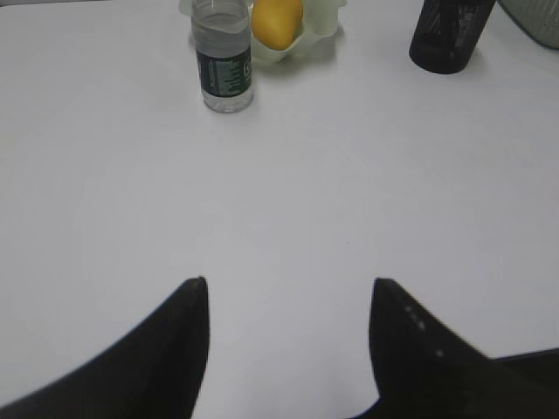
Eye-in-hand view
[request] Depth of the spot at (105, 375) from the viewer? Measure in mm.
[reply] 73 millimeters
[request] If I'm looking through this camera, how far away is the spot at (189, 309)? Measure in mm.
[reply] 99 millimeters
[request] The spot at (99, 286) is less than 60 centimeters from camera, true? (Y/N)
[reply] Y
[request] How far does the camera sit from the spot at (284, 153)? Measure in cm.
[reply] 46 centimeters
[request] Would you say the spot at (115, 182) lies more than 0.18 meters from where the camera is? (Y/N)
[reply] Y
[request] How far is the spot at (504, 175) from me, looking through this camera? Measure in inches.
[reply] 18 inches
